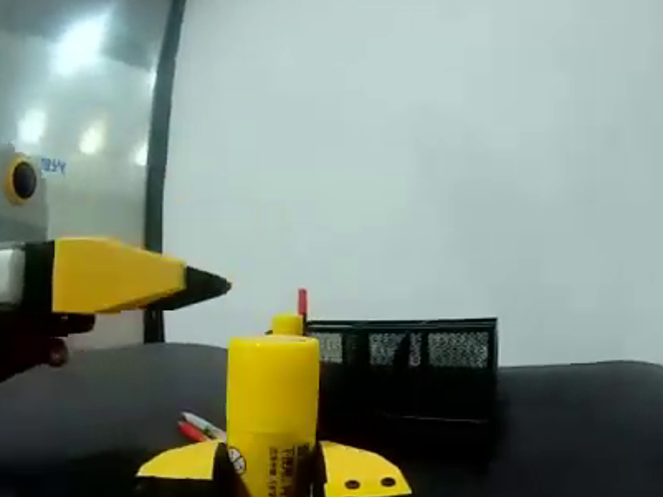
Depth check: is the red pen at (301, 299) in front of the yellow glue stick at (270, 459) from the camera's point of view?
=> No
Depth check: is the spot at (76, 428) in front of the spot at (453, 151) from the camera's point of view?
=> Yes
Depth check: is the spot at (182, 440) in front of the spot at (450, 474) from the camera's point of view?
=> No
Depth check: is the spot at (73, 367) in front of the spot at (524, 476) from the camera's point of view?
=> No
